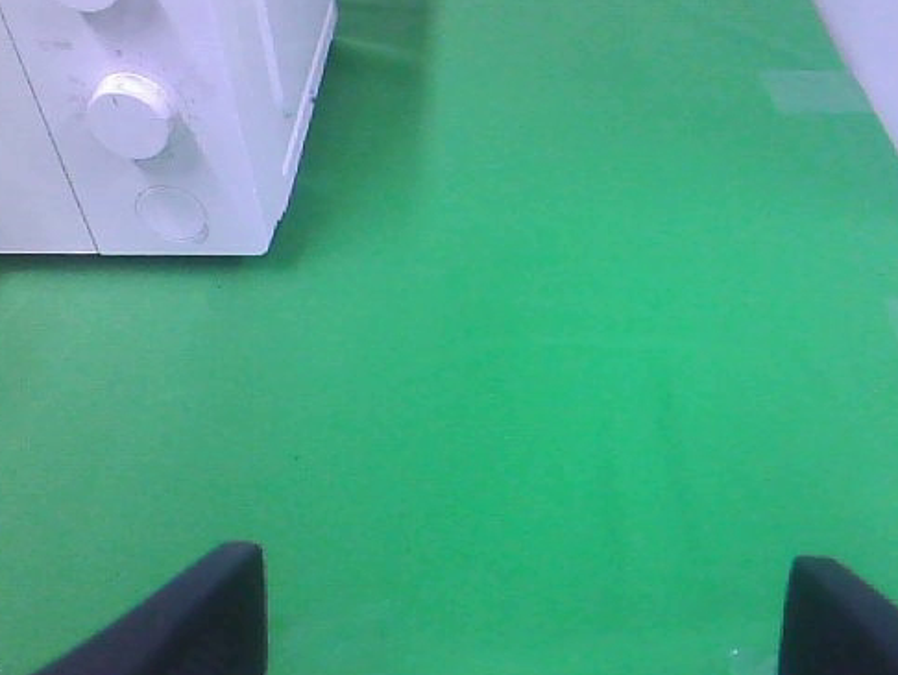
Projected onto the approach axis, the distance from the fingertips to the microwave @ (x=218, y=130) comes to 0.365 meters.
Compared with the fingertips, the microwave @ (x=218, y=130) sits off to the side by 0.146 meters left.
